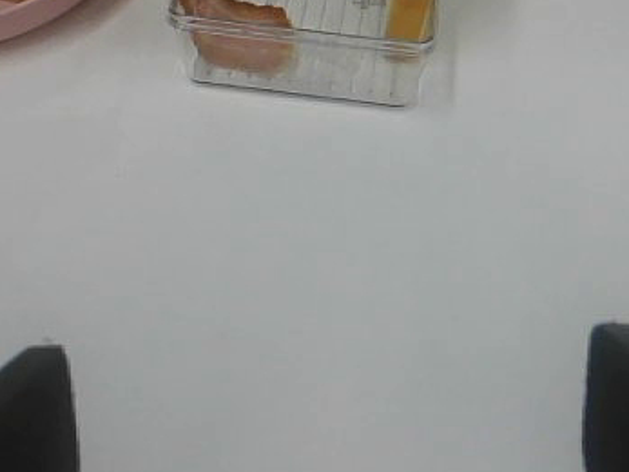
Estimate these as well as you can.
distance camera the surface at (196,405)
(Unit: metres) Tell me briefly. In this image, the depth of the surface at (196,405) is roughly 0.369 m.
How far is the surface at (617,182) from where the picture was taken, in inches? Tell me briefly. From where the picture was taken, the surface at (617,182) is about 17.2 in away.
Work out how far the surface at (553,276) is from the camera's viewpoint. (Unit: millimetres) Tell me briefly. The distance between the lens and the surface at (553,276) is 406 mm.
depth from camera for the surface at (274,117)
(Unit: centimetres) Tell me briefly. The depth of the surface at (274,117) is 45.6 cm.
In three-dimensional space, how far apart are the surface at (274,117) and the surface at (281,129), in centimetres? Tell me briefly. The straight-line distance between the surface at (274,117) and the surface at (281,129) is 0.9 cm.
